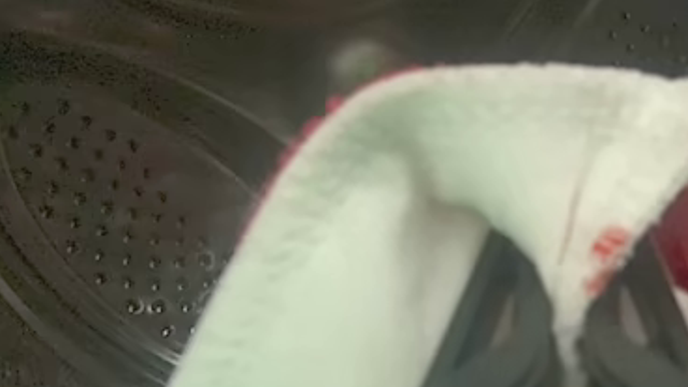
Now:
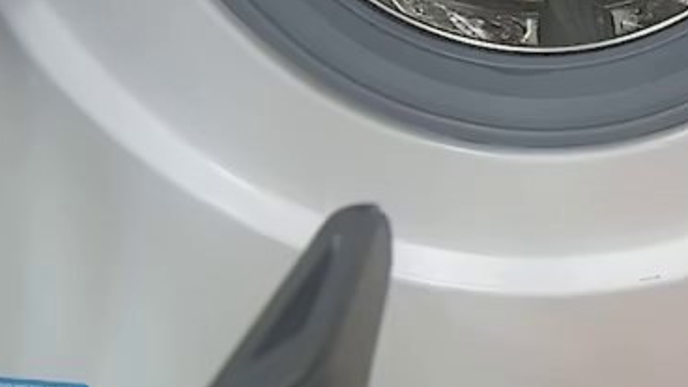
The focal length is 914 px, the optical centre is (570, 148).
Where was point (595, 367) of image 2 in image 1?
out of view
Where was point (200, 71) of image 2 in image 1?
out of view
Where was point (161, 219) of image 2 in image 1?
out of view
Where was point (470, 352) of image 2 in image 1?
out of view
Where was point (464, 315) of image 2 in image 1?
out of view
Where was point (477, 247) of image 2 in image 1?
out of view
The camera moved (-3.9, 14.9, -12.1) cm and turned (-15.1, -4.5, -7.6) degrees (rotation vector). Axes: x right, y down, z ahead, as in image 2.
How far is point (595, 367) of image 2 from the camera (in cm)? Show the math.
Match in image 1: out of view, so can't triangulate
Estimated depth ≈ 52.0 cm
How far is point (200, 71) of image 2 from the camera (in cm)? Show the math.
Match in image 1: out of view, so can't triangulate
Estimated depth ≈ 43.1 cm
